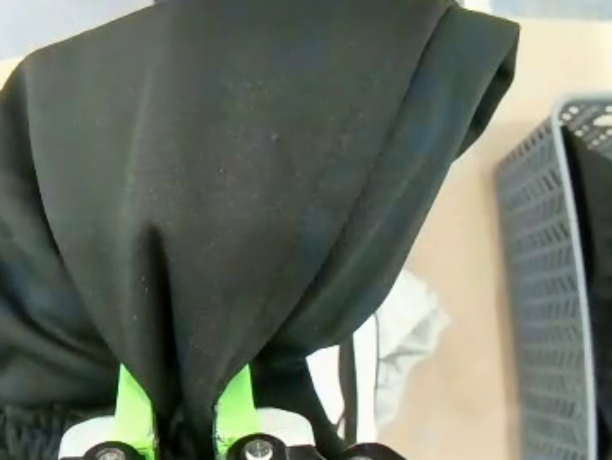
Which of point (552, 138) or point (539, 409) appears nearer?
point (552, 138)

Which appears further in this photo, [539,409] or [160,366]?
[539,409]

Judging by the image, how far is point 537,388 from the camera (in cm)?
44.8

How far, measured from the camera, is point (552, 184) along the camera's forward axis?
405 mm

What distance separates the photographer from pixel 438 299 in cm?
49.1

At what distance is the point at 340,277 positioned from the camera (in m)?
0.139

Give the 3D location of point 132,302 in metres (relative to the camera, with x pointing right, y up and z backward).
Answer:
(-0.035, -0.015, -0.124)

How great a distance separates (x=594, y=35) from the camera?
21.95 inches

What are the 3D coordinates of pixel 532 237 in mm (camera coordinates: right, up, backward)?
(171, -6, -450)

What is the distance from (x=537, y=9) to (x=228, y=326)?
167.0 centimetres

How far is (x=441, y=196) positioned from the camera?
507 mm

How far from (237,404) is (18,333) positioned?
5.8cm

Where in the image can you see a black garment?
(218, 175)

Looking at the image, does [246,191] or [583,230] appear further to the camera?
[583,230]

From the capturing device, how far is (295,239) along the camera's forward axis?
0.433 ft

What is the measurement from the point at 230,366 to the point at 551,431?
382 millimetres

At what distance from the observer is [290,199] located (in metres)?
0.134

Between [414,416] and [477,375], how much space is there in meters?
0.062
